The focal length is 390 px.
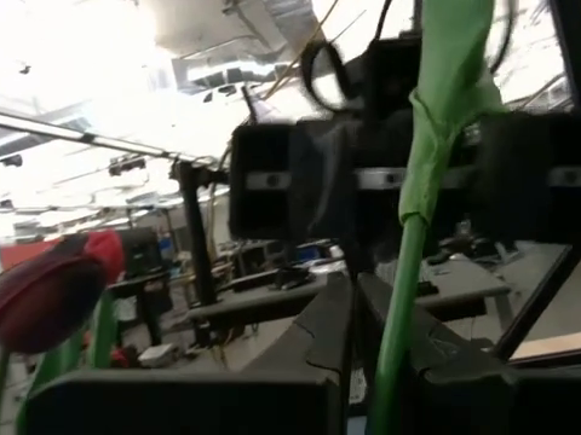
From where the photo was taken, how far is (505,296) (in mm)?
940

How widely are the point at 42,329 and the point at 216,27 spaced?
383.9cm

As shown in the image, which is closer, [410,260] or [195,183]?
[410,260]

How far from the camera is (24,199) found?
4.768m

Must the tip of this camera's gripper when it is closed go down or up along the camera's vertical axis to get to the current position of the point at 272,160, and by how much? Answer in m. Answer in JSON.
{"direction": "up", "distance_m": 0.050}

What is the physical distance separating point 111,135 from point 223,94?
3.912 feet

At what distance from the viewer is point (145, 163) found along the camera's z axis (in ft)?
15.076

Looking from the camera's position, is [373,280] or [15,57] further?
[15,57]

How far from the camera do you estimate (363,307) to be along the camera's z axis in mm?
90

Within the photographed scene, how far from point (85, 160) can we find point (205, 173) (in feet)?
13.342

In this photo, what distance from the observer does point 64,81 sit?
348.4 centimetres

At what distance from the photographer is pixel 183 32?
3509 millimetres

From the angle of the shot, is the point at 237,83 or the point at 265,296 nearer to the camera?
the point at 265,296

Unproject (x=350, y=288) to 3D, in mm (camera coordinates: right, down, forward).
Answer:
(15, 17, 95)

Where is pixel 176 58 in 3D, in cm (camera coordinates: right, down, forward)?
(-105.2, -147.5, 372.0)

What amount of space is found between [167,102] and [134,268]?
1692 millimetres

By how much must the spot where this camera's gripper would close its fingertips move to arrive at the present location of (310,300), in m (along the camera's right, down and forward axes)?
(0.031, 0.176, 0.819)

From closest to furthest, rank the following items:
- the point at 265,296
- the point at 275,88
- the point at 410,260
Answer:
the point at 410,260, the point at 265,296, the point at 275,88

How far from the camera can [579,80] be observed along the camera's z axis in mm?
494

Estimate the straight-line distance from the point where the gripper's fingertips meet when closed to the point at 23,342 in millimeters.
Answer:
131

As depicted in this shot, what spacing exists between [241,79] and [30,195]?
286.8cm

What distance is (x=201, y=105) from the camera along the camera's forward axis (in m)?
4.189

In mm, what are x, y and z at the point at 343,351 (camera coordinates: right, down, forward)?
(9, 22, 64)

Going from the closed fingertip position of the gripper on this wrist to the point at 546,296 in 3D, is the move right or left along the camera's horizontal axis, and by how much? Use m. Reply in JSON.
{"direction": "right", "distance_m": 0.353}

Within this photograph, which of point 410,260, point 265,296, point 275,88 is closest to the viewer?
point 410,260

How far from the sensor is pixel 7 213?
4.835 m

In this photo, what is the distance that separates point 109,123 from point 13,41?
3.551 feet
